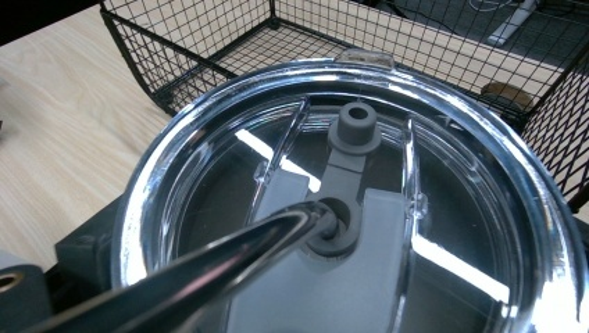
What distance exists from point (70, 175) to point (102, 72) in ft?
0.492

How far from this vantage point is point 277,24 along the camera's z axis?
402 millimetres

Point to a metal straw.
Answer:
(209,271)

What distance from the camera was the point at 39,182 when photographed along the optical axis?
0.873 ft

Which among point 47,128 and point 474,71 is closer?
point 47,128

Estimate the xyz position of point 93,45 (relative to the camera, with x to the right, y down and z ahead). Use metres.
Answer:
(-0.261, -0.158, 0.390)

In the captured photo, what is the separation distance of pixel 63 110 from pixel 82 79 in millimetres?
50

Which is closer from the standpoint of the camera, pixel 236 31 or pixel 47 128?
pixel 47 128

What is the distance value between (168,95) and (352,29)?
0.805 feet

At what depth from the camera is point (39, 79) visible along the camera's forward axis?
0.353 m

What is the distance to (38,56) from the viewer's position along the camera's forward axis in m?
0.382

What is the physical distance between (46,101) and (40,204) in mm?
142

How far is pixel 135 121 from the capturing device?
30.6 cm

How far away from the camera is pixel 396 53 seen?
0.364 m

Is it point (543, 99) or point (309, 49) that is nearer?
point (543, 99)

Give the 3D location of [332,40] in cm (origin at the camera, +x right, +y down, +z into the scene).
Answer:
(4.8, -15.7, 37.6)

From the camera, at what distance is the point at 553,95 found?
10.18 inches

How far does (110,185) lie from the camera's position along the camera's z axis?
0.261 meters
